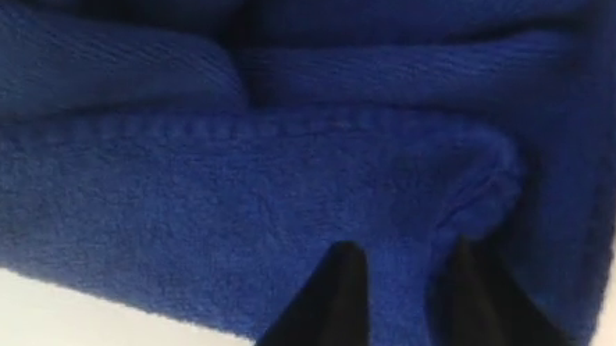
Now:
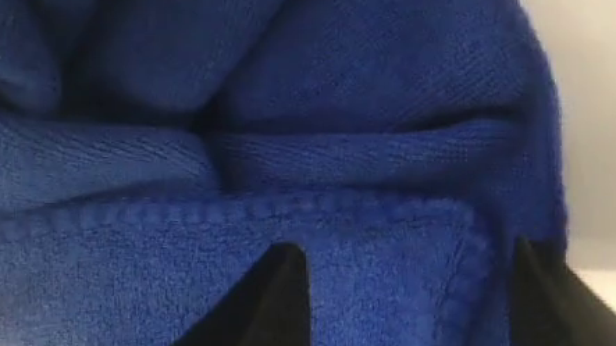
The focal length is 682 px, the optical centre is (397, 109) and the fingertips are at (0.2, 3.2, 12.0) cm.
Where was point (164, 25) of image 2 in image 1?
out of view
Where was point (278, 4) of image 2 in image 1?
out of view
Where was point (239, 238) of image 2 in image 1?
[271, 156]
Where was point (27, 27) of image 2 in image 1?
out of view
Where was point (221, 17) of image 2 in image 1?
out of view
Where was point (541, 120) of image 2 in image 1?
[608, 31]
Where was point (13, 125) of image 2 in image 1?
[29, 18]
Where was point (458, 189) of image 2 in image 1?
[506, 109]
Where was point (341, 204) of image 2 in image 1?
[380, 123]
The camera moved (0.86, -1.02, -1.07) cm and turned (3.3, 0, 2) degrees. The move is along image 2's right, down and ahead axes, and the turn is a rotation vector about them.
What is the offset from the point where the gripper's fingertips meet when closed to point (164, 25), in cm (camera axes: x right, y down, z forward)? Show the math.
Same point in image 1: out of view, so can't triangulate
Estimated depth ~ 14.3 cm
Right of the camera = (x - centre x) * depth / focal length = (164 - 397) * 14.3 / 682 = -4.9 cm
Down from the camera = (y - centre y) * depth / focal length = (25 - 109) * 14.3 / 682 = -1.8 cm
From the fingertips = (right, down, depth) - fingertips = (-4.9, -1.8, 14.3) - (0.2, 3.2, 12.0) = (-5.1, -5.0, 2.3) cm
Is that point where the fingertips would close? no
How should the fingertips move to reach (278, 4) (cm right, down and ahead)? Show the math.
Same point in image 1: out of view, so can't triangulate
Estimated depth ~ 14.3 cm
Right of the camera = (x - centre x) * depth / focal length = (278 - 397) * 14.3 / 682 = -2.5 cm
Down from the camera = (y - centre y) * depth / focal length = (4 - 109) * 14.3 / 682 = -2.2 cm
From the fingertips = (right, down, depth) - fingertips = (-2.5, -2.2, 14.3) - (0.2, 3.2, 12.0) = (-2.7, -5.4, 2.3) cm
Is that point where the fingertips would close? no
